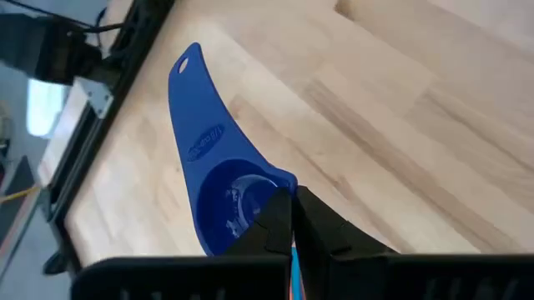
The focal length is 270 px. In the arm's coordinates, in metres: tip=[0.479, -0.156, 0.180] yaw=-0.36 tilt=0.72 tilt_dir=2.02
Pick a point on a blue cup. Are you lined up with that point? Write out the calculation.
Blue cup: at (212, 180)
Going straight down, the gripper lands at: (379, 191)
Offset right in the picture ≈ -0.041 m
Offset up in the picture ≈ 0.008 m
Picture right, in the arm's axes = (cos(yaw), sin(yaw)) = (cos(-0.36), sin(-0.36)) = (0.936, -0.352)
Picture up, in the arm's axes = (-sin(yaw), cos(yaw)) = (0.352, 0.936)
Move = offset right · picture right + offset up · picture up = -0.041 · (0.936, -0.352) + 0.008 · (0.352, 0.936) = (-0.036, 0.022) m
New position = tip + move = (0.479, -0.156) + (-0.036, 0.022) = (0.443, -0.134) m
Distance to move = √((-0.036)² + 0.022²) = 0.042 m
Lined up (within 0.02 m)? 0.042 ≥ 0.02, so no
